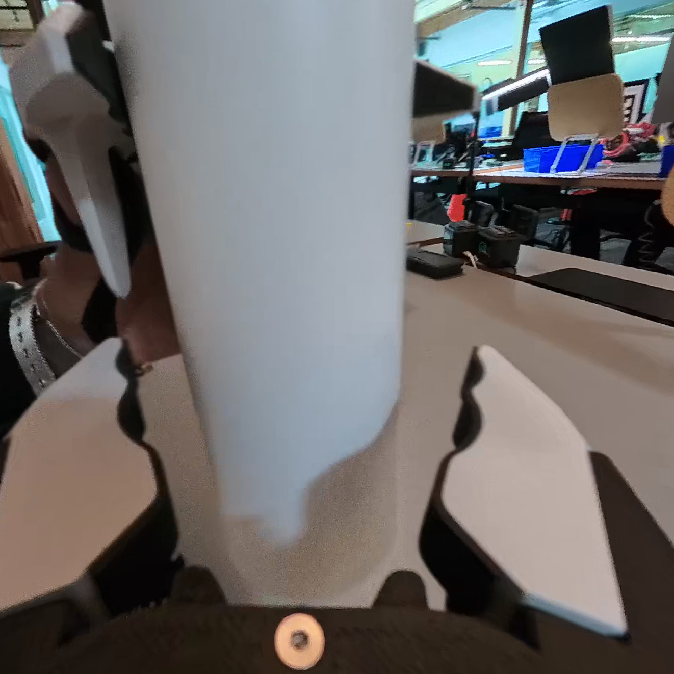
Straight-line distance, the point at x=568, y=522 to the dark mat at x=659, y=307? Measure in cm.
~59.0 cm.

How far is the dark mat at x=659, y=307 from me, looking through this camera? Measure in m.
~0.542 m.

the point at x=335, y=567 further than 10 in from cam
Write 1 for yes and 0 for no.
0

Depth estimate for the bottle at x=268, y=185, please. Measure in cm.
~8.9 cm.

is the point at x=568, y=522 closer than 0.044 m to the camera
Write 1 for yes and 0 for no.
0

